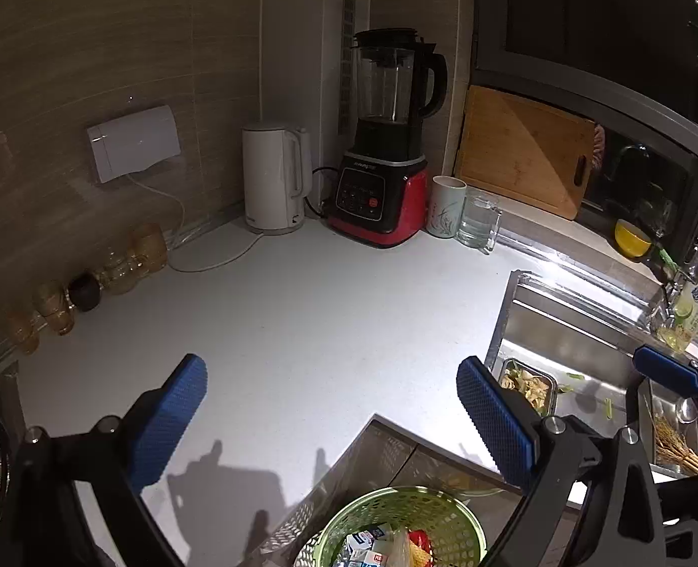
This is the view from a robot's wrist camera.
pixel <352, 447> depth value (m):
0.341
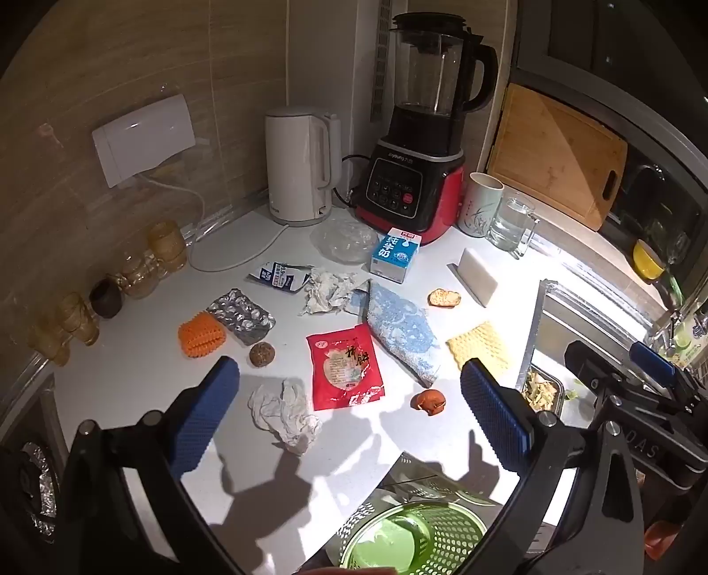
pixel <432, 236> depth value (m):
0.543
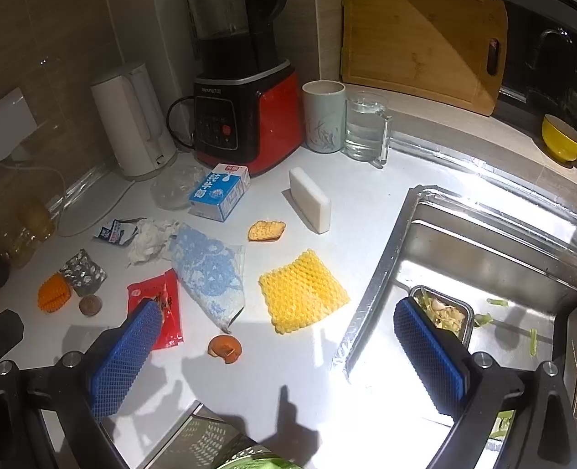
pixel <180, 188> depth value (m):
0.488
